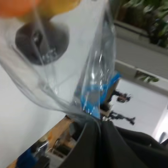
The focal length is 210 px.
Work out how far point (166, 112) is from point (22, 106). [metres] 4.66 m
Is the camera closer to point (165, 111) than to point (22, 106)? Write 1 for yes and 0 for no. 0
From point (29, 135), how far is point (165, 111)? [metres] 4.53 m
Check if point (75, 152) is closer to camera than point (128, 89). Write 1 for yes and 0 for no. 1
